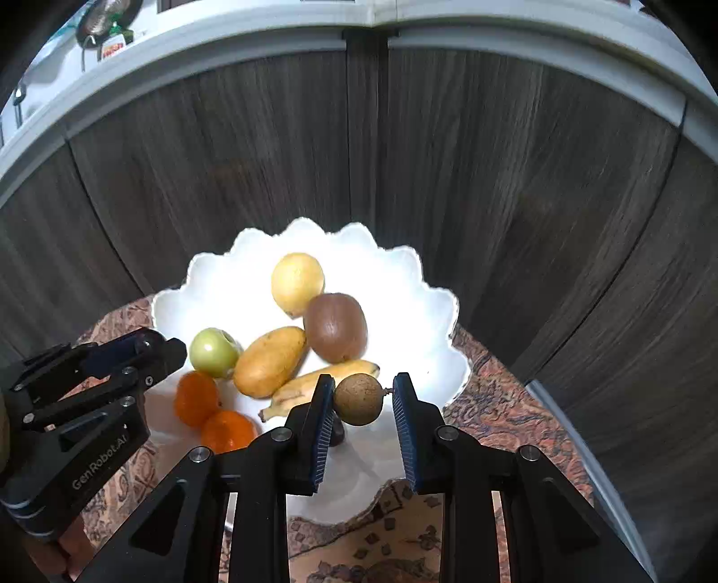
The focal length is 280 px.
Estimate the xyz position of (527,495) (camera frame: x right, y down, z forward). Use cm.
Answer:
(3.9, 4.4, 4.6)

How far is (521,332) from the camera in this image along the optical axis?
0.277m

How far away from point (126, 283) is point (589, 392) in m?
0.644

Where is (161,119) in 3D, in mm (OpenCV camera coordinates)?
(-248, -234, 211)

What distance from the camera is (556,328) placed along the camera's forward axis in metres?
0.229

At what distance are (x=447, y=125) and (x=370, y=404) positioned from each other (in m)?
0.291

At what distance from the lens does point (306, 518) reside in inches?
4.90

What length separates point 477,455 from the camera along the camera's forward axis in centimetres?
6.3

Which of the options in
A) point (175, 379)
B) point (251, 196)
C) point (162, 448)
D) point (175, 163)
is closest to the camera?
point (162, 448)

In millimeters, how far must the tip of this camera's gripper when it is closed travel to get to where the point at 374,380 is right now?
14

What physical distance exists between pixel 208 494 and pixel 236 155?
1.264 feet

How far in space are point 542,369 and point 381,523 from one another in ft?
0.778

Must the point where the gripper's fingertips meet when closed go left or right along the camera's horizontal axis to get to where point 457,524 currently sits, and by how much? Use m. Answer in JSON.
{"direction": "right", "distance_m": 0.019}

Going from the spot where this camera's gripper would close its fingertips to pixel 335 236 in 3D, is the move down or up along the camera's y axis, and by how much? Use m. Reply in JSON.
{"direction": "up", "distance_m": 0.113}

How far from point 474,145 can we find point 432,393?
0.784ft

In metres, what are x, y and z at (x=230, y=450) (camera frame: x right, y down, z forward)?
(-0.095, 0.101, 0.164)

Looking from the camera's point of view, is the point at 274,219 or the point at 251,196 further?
the point at 274,219

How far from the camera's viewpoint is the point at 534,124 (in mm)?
159

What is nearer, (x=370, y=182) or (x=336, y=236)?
(x=336, y=236)

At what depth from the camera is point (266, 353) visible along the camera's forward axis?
8.35 inches

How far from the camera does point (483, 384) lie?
24.0 centimetres

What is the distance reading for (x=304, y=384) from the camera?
0.689 ft

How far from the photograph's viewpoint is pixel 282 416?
0.215m

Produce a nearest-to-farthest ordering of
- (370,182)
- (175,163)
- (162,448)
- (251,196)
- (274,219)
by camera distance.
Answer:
1. (162,448)
2. (175,163)
3. (251,196)
4. (274,219)
5. (370,182)

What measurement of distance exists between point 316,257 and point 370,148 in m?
0.245

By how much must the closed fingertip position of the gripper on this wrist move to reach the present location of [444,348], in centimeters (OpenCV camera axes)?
(6.1, -0.6, 7.5)

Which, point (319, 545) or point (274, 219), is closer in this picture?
point (319, 545)
